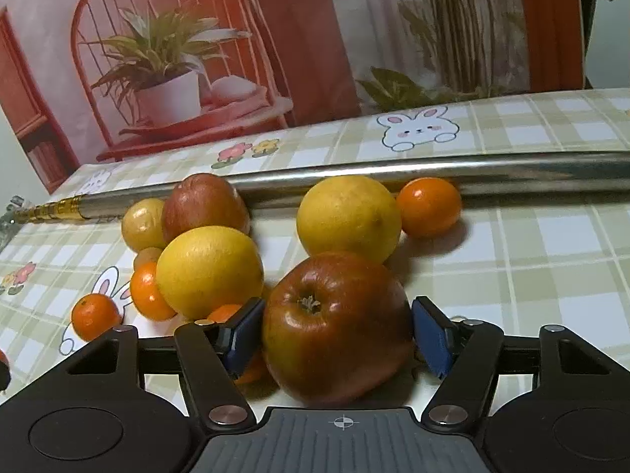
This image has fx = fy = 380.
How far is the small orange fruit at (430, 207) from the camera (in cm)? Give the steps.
True size ≈ 3.4 cm
Opposite edges: (423, 178), (437, 236)
Size in pixels = √((437 - 423)² + (236 - 178)²) = 60 px
Distance = focal length · true size / size in pixels = 380 · 3.4 / 60 = 21.5 cm
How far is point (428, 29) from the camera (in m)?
0.504
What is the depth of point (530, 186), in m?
0.215
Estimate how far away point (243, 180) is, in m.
0.284
